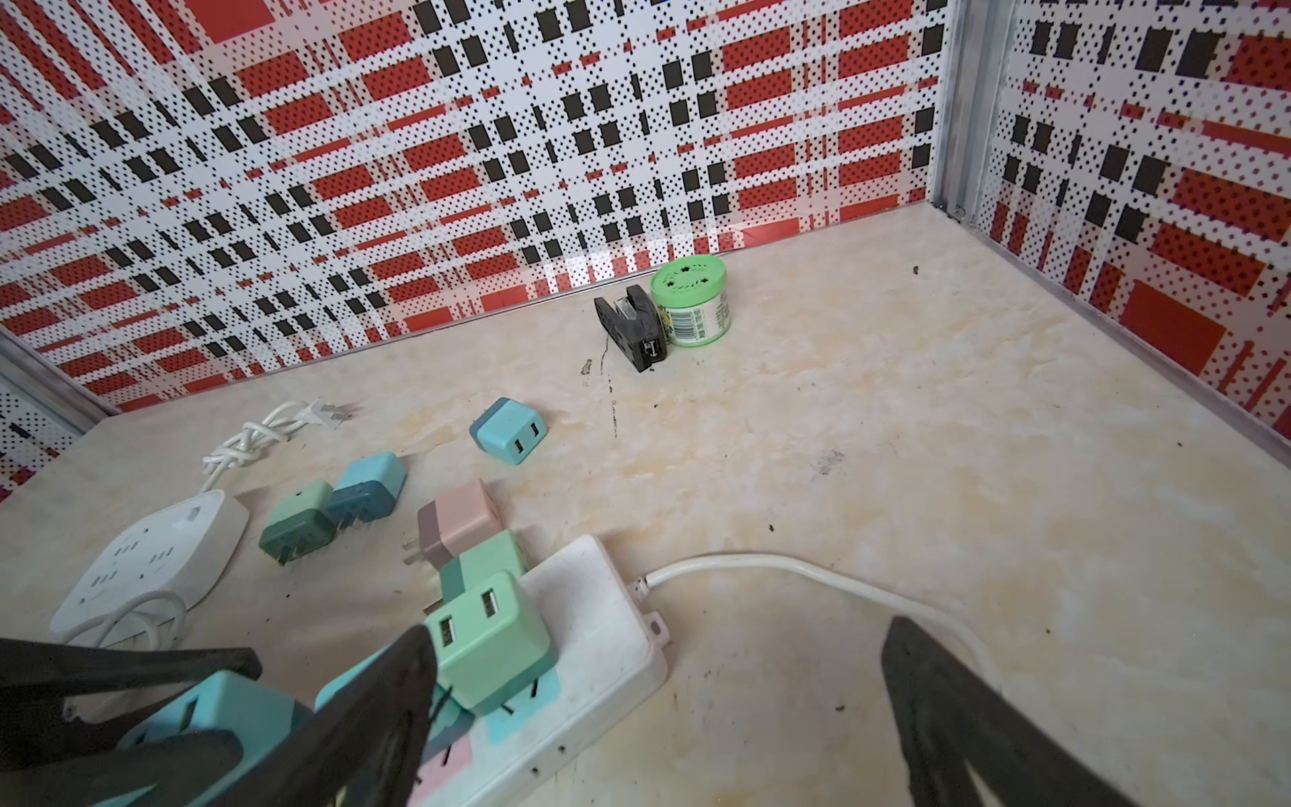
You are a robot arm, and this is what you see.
1. With one ping from a sonar on the camera, would it pick up the echo off the light green plug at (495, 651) after the one off the pale blue socket block at (508, 430)?
No
2. Sliding a ruler held flat across the picture from its top edge downward, which of the pale blue socket block at (508, 430) or the light green plug does the ruler reach first?
The pale blue socket block
